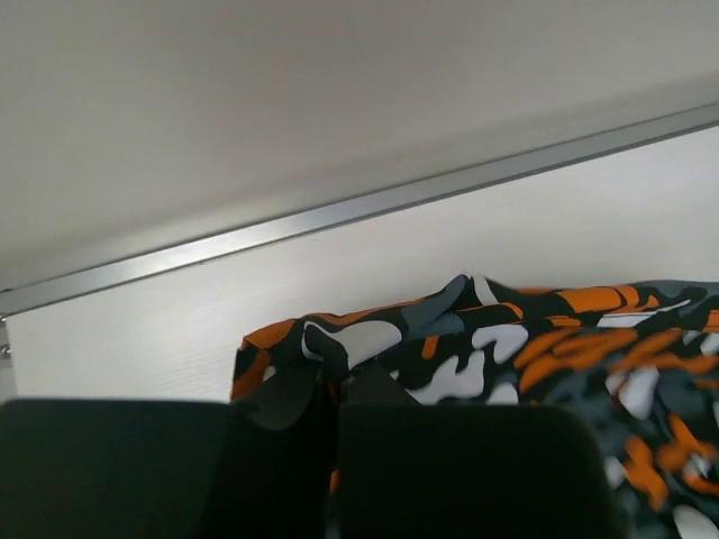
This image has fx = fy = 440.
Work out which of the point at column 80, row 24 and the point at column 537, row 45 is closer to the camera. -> The point at column 80, row 24.
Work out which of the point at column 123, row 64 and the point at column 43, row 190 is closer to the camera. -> The point at column 123, row 64.
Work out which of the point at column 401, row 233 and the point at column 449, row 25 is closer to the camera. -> The point at column 449, row 25.
